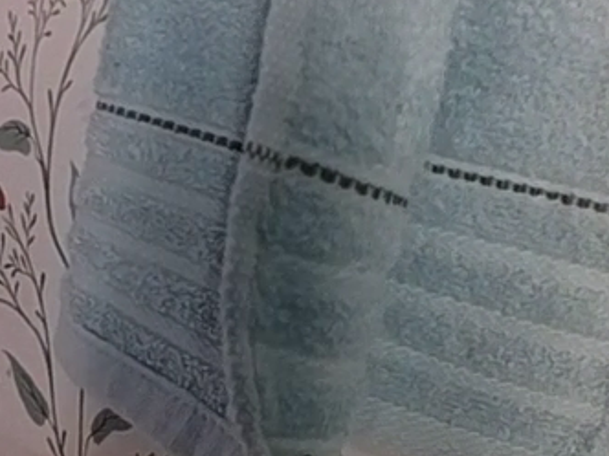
**Question:** Which sits in front relative to the camera, the point at (230,99) or the point at (87,403)?
Options: the point at (230,99) | the point at (87,403)
**Answer:** the point at (230,99)

**Question:** Check whether the distance from the camera to the point at (435,238) exceeds 7 in.
Options: No | Yes
**Answer:** No

**Question:** Distance from camera: which is greater, the point at (571,396) or the point at (155,237)?
Options: the point at (155,237) | the point at (571,396)
**Answer:** the point at (155,237)

